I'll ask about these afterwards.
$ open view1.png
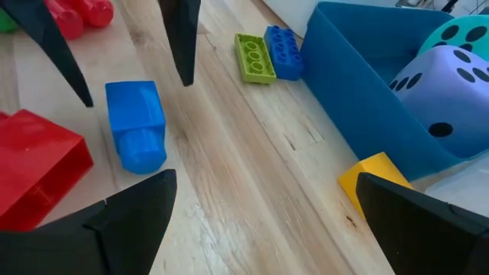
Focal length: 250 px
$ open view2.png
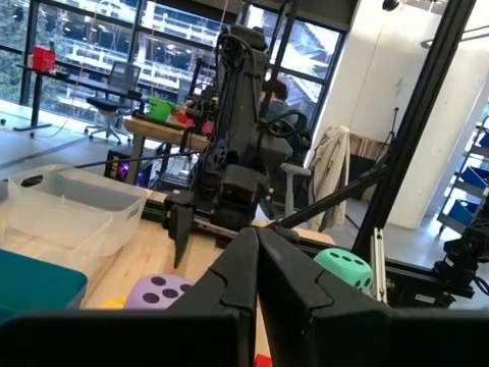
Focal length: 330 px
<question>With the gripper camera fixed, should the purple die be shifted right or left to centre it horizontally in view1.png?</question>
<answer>left</answer>
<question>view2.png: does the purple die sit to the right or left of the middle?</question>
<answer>left</answer>
